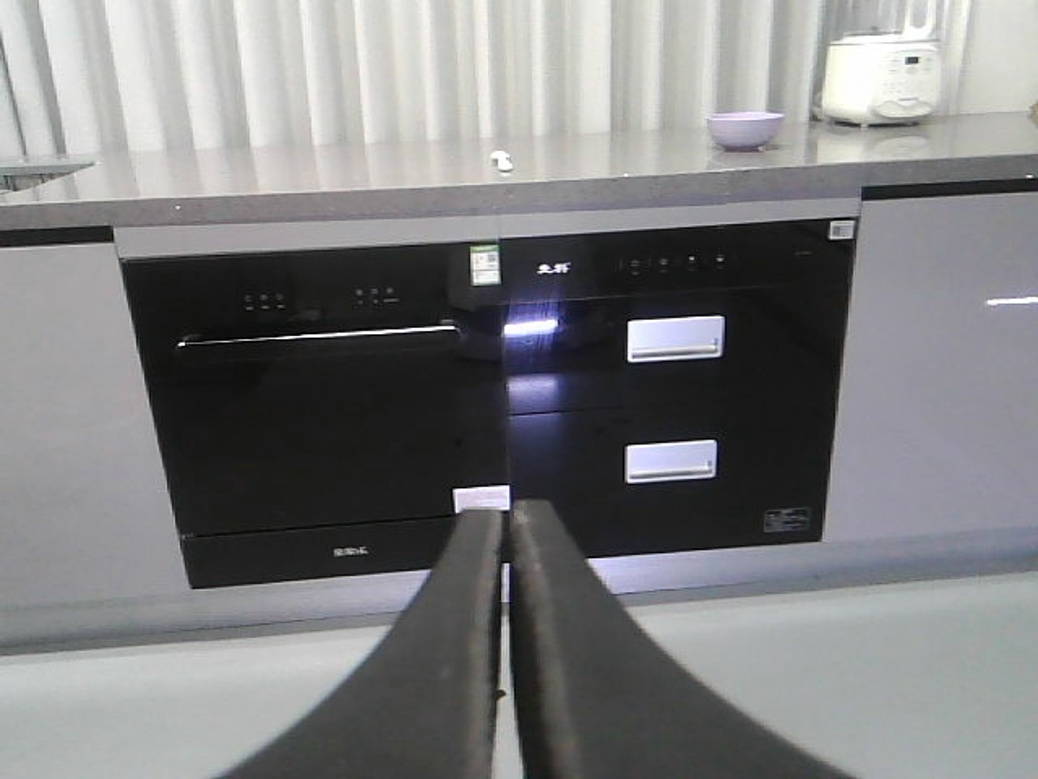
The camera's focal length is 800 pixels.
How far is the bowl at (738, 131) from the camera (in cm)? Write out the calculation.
Actual span ≈ 11.3 cm
Edge pixels: (709, 131), (777, 131)
Span in the image = 777 - 709 = 68 px
Depth = focal length · actual span / span in the image = 800 · 11.3 / 68 = 132.9 cm
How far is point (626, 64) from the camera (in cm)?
180.3
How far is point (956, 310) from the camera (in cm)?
136.7
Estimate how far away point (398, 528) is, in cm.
143.2
